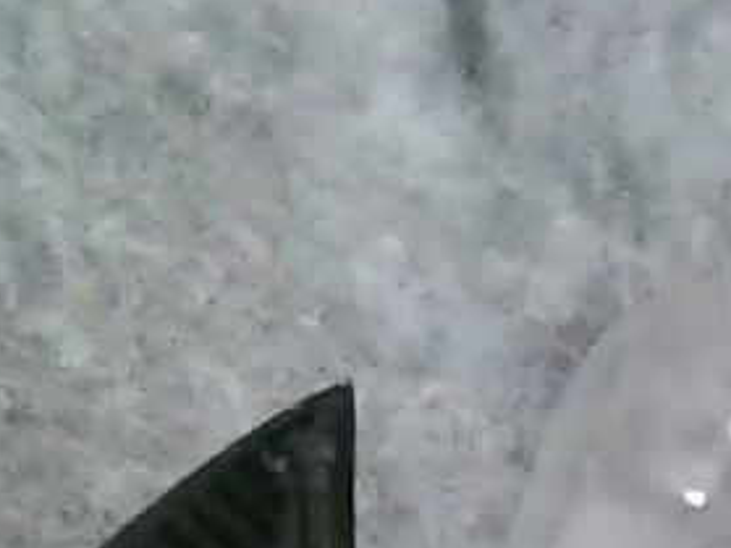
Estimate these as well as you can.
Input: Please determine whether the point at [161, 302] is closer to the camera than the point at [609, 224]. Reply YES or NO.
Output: NO
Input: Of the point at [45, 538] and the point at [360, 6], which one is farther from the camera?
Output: the point at [45, 538]
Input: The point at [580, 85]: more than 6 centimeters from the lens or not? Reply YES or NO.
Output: YES
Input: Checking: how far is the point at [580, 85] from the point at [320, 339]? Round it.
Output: around 5 centimeters
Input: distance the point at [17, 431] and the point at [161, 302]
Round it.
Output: around 4 centimeters
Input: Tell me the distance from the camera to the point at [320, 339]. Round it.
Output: around 16 centimeters
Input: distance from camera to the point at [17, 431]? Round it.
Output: around 18 centimeters
